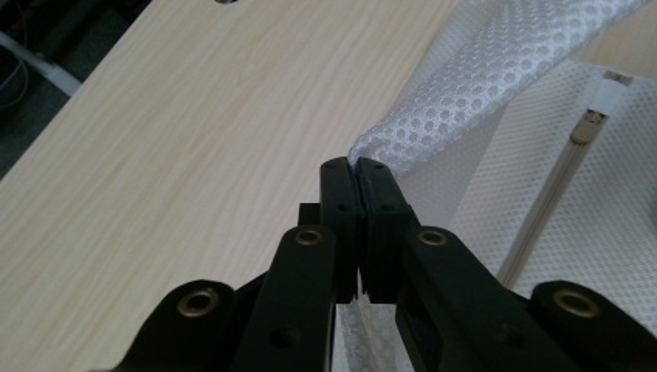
Query: Is it pixel <180, 45> or pixel <628, 90> that's closer to the camera?
Result: Pixel <628, 90>.
Query: Camera distance of pixel <248, 196>, in millimeters? Roughly is fine.
Result: 261 mm.
Query: What distance separates pixel <628, 90> from pixel <416, 148>, in millimeters? Roughly is fine.
Result: 212 mm.
Query: Along the viewing direction, how far away is pixel <416, 148>, in millimeters? Roughly is fine.
Result: 112 mm.
Query: So how far is pixel <634, 158> from pixel <169, 75>, in millimeters? Roughly is fine.
Result: 372 mm.
Query: Compute the depth of pixel <634, 158> in camera coordinates. I need it in millimeters. Roughly is fine.
Result: 210 mm.
Query: How far is pixel <237, 230> from me, looking through this camera, in millimeters? Roughly is fine.
Result: 253 mm.
